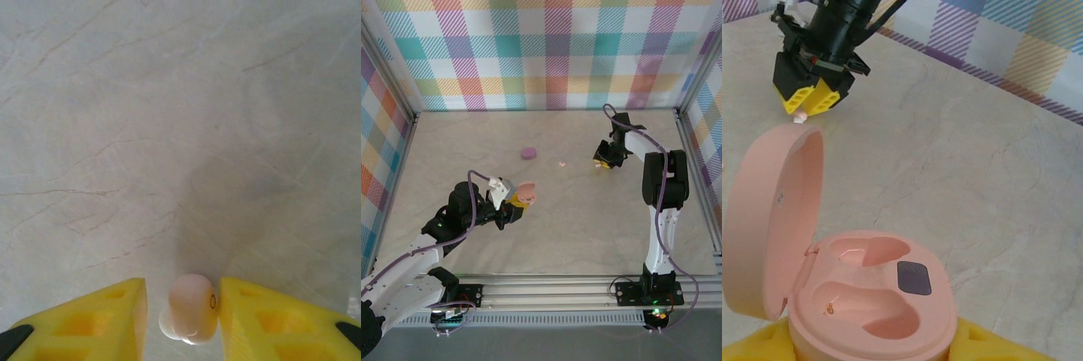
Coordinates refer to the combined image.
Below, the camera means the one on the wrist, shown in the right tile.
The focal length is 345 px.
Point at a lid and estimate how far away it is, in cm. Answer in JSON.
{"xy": [770, 218], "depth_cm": 5.9}
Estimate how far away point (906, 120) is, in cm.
50.5
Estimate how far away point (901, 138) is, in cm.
47.2
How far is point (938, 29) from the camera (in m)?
0.705
